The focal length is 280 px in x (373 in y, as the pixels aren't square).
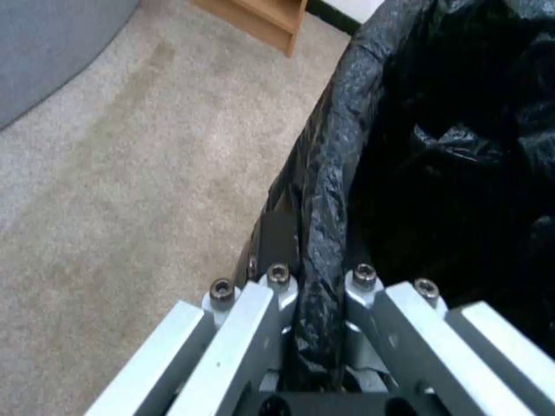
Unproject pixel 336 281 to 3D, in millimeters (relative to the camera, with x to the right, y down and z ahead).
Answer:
(19, 18, 91)

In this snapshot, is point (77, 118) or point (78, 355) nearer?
point (78, 355)

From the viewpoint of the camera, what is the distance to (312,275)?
0.302 feet

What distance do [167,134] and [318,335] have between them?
1.753 ft

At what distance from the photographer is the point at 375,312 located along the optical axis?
8.4cm

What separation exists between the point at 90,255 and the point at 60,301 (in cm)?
5.7

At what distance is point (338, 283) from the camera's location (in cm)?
9.1

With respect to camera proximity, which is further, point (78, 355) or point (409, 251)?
point (78, 355)

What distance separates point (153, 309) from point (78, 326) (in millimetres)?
87

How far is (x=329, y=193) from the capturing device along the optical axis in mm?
100

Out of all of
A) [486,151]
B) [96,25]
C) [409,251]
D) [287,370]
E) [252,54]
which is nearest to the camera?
[287,370]

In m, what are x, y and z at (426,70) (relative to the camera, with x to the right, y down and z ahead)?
(0.082, -0.057, 0.154)

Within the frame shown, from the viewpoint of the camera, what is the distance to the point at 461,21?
143 millimetres

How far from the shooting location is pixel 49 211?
1.322 ft

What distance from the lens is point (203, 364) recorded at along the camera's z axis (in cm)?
6.5

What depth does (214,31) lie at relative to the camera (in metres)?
0.788

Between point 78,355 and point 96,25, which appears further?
point 96,25

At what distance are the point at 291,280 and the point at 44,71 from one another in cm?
57.2

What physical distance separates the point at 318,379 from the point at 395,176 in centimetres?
15.0

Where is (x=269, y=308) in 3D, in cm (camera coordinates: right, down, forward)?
(-0.2, 2.2, 8.1)

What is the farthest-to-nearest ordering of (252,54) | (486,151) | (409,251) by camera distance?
(252,54) > (409,251) > (486,151)

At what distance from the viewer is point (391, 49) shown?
0.410ft

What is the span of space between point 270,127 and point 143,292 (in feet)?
1.300
